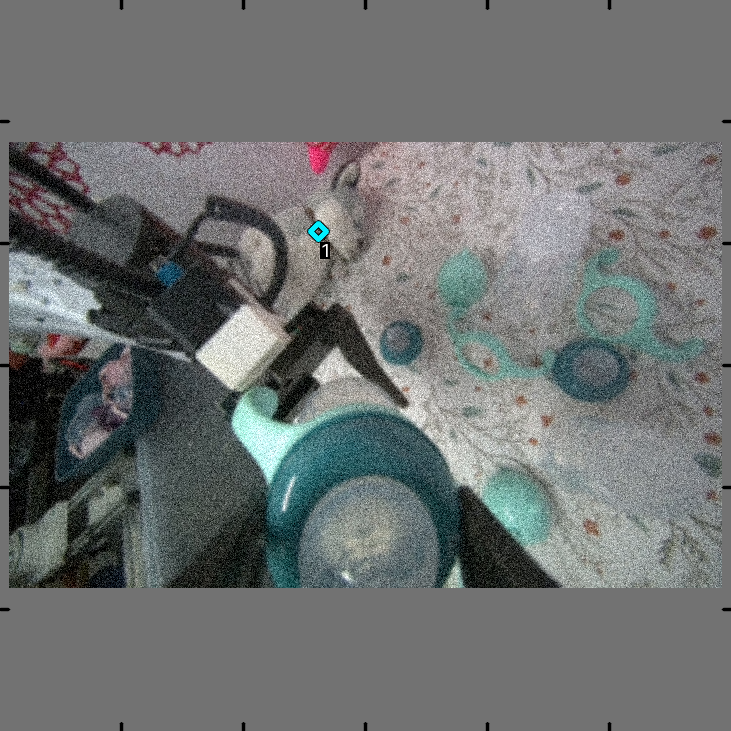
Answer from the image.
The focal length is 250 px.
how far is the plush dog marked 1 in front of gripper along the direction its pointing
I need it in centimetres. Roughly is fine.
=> 41 cm
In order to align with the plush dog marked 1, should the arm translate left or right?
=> left
